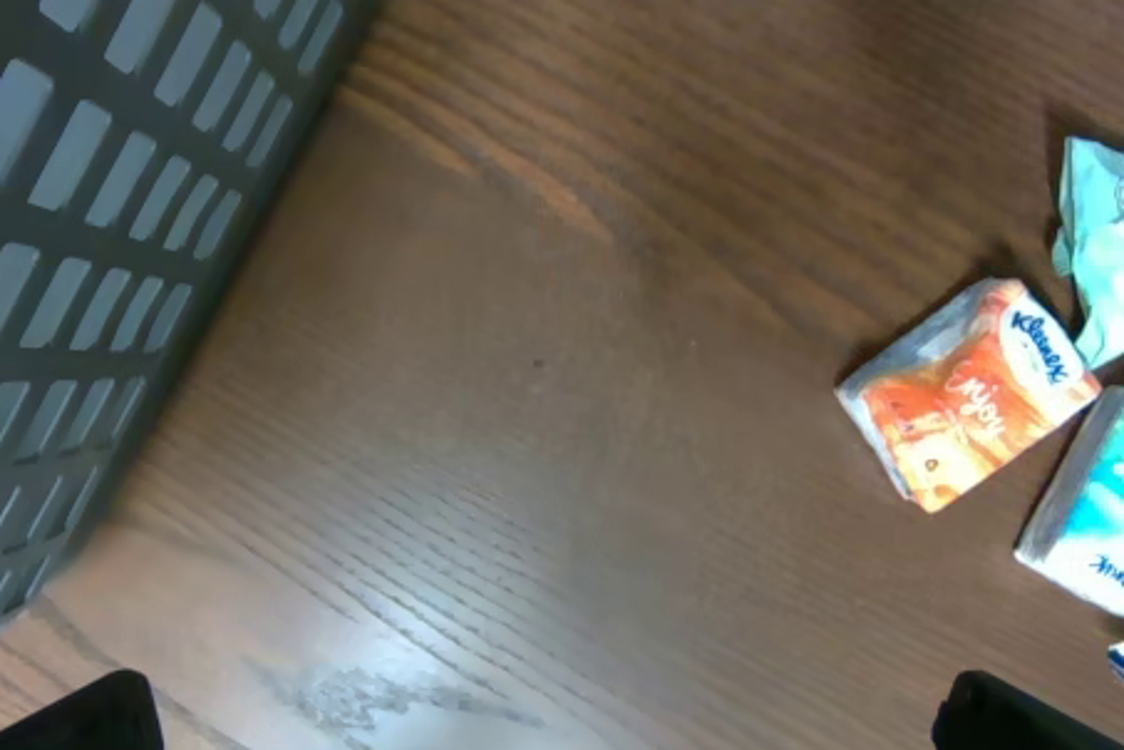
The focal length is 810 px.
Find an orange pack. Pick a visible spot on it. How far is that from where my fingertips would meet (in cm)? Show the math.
Where the fingertips would meet: at (530, 721), depth: about 9.5 cm
Orange pack: at (971, 393), depth: about 27.4 cm
Forward = object depth - fingertip depth = 27.4 - 9.5 = 17.9 cm
Right of the fingertips: about 14.9 cm
Down from the fingertips: about -4.8 cm
Distance = sqrt(forward^2 + right^2 + down^2) = sqrt(17.9^2 + 14.9^2 + (-4.8)^2) = 23.8 cm
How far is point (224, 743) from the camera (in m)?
0.331
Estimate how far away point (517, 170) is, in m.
0.317
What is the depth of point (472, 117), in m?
0.318
